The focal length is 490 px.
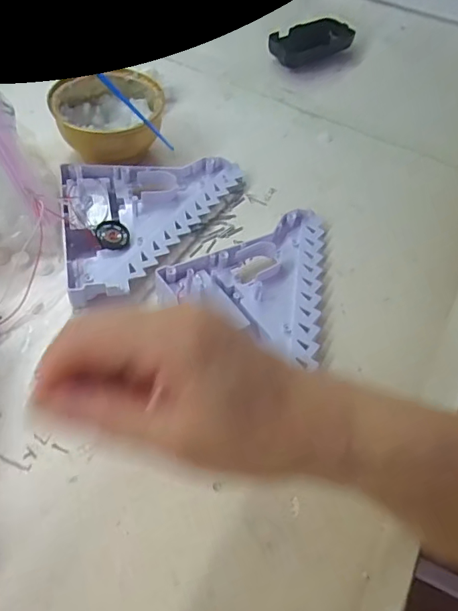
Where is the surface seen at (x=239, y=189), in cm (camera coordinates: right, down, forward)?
(1.0, -10.6, 45.0)

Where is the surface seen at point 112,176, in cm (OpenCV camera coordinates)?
(-10.2, -11.2, 42.8)

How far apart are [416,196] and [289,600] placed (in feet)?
1.21

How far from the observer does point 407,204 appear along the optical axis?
0.47 m

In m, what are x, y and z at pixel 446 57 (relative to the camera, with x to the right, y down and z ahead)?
(0.279, -0.317, 0.628)

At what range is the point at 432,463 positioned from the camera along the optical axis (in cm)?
20.7

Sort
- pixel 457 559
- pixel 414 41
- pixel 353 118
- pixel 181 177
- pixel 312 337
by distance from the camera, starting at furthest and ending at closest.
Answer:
pixel 414 41
pixel 353 118
pixel 181 177
pixel 312 337
pixel 457 559

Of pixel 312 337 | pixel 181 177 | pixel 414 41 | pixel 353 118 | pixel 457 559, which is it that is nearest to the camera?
pixel 457 559

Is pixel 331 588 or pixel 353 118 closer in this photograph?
pixel 331 588

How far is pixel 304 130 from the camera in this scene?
0.52 metres

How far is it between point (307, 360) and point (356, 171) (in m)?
0.23

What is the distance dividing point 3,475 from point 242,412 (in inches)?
7.57

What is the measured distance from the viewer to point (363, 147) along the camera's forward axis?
50.8 centimetres

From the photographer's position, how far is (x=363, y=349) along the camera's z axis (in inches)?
14.35

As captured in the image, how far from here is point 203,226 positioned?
42.6cm

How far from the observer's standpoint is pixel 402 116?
1.797 feet

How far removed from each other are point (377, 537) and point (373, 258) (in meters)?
0.22

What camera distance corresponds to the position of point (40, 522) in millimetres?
282

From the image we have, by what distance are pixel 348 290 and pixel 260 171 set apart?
156 millimetres

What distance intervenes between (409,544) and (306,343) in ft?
0.45

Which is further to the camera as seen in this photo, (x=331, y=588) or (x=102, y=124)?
(x=102, y=124)

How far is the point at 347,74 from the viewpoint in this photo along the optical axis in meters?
0.59
